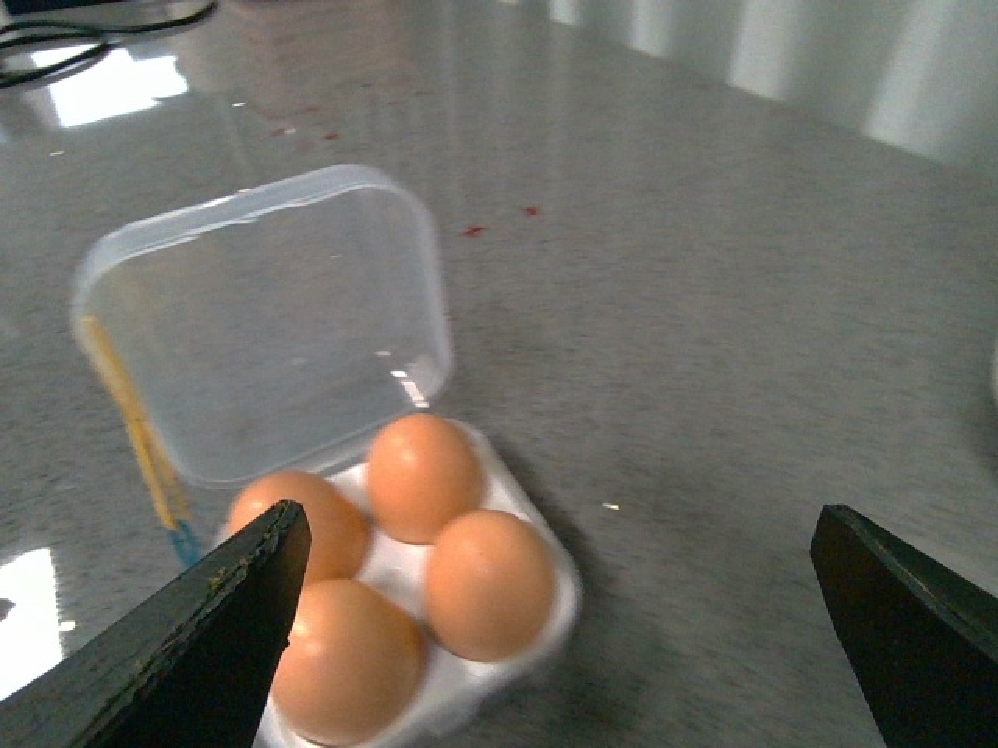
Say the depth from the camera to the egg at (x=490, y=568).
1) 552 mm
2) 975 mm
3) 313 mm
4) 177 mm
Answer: 4
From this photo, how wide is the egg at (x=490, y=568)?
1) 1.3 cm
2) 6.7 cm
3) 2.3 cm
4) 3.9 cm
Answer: 4
